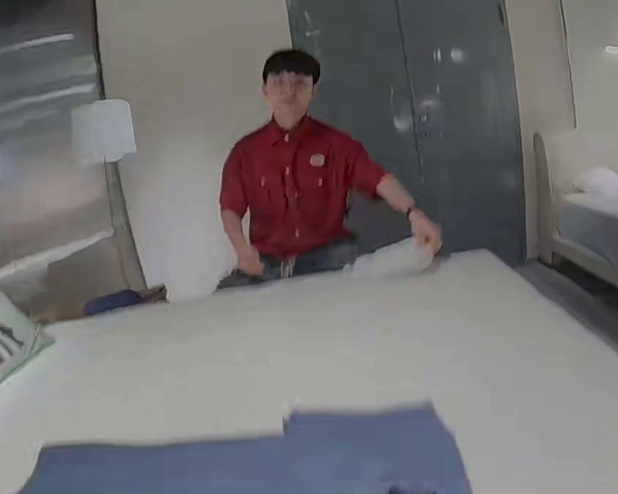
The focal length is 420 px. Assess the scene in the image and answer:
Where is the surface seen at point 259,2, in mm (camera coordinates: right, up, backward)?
(-388, 1689, -2608)

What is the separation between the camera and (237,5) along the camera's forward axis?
8.608 ft

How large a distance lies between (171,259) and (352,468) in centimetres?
271.0

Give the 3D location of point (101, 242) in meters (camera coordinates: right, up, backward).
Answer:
(-1.336, 0.078, -2.524)

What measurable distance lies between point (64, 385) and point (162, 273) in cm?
216.4

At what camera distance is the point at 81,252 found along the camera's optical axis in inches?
91.35

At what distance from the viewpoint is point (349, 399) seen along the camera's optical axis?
581mm

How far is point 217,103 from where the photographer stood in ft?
9.035

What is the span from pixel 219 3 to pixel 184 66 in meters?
0.501

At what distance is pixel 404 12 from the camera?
99.64 inches

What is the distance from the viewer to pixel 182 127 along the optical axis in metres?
2.795

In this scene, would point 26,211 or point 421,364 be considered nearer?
point 421,364

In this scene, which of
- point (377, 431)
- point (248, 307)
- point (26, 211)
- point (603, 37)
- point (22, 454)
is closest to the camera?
point (377, 431)

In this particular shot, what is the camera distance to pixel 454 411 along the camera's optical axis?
1.638 feet

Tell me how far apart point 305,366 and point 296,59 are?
1.100 meters

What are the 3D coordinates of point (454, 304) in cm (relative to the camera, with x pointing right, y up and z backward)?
(31.7, -12.0, -86.7)

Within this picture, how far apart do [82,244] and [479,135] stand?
2.610 m

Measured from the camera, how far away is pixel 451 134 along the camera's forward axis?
2657 millimetres

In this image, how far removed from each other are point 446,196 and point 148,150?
2.083 meters

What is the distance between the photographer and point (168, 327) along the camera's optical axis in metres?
1.103

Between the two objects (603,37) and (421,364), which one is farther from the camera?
(603,37)

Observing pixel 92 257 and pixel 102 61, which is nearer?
pixel 92 257

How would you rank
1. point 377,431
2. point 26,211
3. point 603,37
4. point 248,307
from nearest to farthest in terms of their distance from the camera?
point 377,431 → point 248,307 → point 26,211 → point 603,37
